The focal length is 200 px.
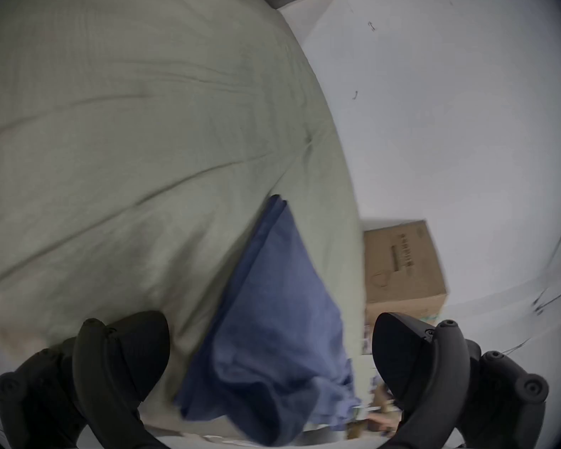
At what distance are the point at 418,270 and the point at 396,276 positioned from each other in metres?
0.14

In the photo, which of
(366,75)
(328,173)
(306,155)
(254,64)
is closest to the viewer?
(254,64)

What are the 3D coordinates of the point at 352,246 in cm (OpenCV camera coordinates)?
(26.5, 8.3, 71.8)

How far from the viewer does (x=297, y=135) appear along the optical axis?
12.80 inches

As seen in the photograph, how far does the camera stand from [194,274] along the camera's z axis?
0.11m

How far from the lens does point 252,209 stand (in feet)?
0.56

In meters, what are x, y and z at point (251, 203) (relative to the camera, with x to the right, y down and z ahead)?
(-0.025, -0.018, 0.170)

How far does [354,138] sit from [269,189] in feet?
3.38

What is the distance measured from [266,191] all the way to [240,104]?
9.2 centimetres

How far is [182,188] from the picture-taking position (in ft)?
0.35

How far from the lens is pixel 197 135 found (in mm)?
121

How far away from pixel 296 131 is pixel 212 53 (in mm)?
201

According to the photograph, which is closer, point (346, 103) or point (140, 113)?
point (140, 113)

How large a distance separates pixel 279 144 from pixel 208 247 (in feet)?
0.57

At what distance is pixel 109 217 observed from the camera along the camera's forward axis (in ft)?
0.22

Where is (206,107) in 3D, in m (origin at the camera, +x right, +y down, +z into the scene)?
(-0.056, -0.089, 0.131)

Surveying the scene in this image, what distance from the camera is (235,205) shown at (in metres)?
0.15

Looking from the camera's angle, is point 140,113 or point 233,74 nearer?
point 140,113

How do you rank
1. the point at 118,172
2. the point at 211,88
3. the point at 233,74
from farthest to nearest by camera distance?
the point at 233,74 > the point at 211,88 > the point at 118,172

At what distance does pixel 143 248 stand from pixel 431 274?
1.26 meters

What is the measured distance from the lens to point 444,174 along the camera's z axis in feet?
3.16

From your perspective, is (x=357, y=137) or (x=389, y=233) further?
(x=389, y=233)

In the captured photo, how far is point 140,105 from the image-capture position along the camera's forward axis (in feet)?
0.27
